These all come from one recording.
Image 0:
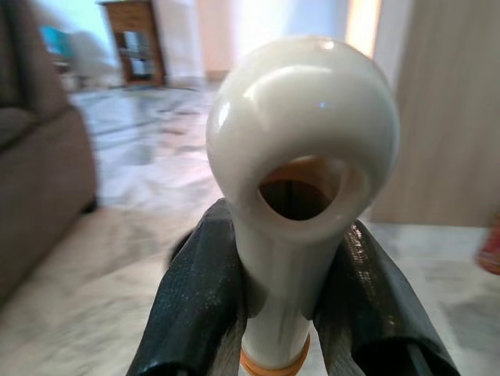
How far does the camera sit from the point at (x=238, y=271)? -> From where the picture was taken, the point at (x=238, y=271) is about 6.4 cm away.
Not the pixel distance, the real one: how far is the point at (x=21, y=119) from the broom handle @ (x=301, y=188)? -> The actual distance between the point at (x=21, y=119) and the broom handle @ (x=301, y=188) is close to 112.1 cm.
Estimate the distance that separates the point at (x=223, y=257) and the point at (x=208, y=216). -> As the crow flies, the point at (x=223, y=257) to the point at (x=208, y=216) is 1.9 cm.
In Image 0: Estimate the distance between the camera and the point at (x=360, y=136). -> The camera is separated from the point at (x=360, y=136) by 6.4 cm.
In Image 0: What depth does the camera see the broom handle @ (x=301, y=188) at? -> The range from the camera to the broom handle @ (x=301, y=188) is 6.6 cm.
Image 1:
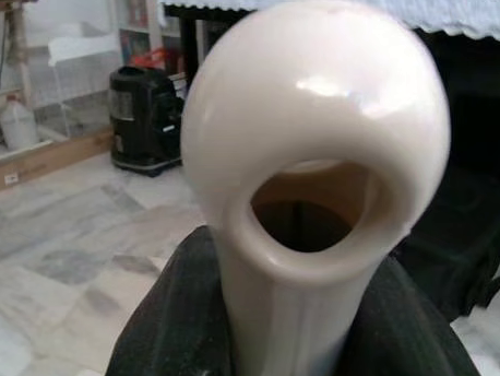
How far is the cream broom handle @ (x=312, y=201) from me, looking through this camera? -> The z-distance from the camera to the cream broom handle @ (x=312, y=201) is 6.1 cm.
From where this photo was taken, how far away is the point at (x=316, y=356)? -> Measured from the camera, the point at (x=316, y=356) is 6.6 cm away.
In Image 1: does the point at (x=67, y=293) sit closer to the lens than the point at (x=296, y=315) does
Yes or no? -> no
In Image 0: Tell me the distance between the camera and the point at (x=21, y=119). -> The distance from the camera to the point at (x=21, y=119) comes out to 92.6 cm.
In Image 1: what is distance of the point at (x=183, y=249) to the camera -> From where the picture was taken, the point at (x=183, y=249) is about 7.8 cm away.
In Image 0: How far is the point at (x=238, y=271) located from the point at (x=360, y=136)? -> The real-world distance between the point at (x=238, y=271) and the point at (x=360, y=136) is approximately 3.7 cm.
